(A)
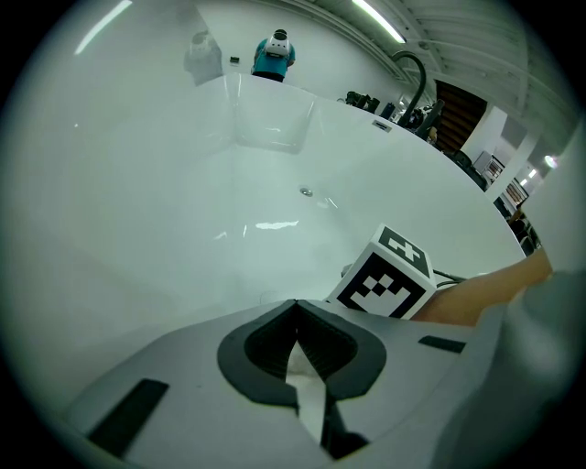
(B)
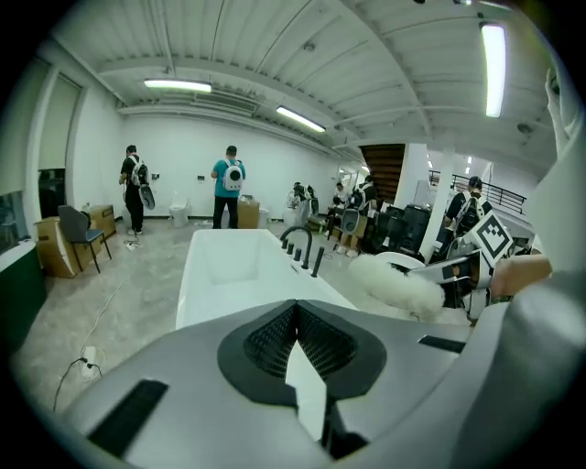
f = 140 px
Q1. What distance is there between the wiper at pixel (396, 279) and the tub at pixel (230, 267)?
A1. roughly 129.0 cm

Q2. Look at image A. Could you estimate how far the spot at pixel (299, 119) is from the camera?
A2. roughly 80.3 cm

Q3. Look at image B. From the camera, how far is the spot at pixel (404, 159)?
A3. roughly 236.8 cm

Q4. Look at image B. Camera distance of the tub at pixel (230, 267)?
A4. roughly 120.7 cm

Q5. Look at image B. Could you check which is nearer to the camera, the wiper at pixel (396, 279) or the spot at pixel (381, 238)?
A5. the wiper at pixel (396, 279)

